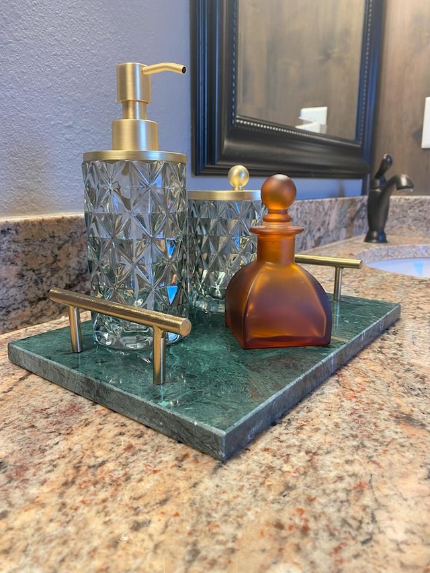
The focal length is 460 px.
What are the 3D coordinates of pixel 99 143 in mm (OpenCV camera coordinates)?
(-134, -166, 529)

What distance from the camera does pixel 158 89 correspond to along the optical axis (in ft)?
1.98

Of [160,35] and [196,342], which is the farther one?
[160,35]

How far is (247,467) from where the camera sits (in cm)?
25

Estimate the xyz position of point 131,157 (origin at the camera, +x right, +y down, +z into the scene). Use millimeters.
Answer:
(-64, -98, 347)

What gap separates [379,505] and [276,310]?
0.17 m

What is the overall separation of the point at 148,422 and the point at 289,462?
0.30ft

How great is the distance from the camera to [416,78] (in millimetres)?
1249

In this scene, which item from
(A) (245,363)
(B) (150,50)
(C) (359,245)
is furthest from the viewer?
(C) (359,245)

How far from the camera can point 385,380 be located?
36cm

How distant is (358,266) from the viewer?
0.48 m

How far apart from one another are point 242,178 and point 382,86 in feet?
3.42

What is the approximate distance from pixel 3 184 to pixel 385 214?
2.94ft

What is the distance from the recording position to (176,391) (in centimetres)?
30

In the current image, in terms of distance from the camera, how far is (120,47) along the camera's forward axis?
54cm

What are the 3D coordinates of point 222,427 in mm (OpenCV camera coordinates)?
(4, 78, 254)

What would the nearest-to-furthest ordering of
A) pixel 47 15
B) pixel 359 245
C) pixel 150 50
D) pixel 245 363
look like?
pixel 245 363, pixel 47 15, pixel 150 50, pixel 359 245

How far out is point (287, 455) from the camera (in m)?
0.26

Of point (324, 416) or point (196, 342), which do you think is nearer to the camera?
point (324, 416)

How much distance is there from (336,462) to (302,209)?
714 mm

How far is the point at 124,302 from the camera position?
38cm

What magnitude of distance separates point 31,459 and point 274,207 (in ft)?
0.84

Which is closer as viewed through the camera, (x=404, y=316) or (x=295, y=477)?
(x=295, y=477)
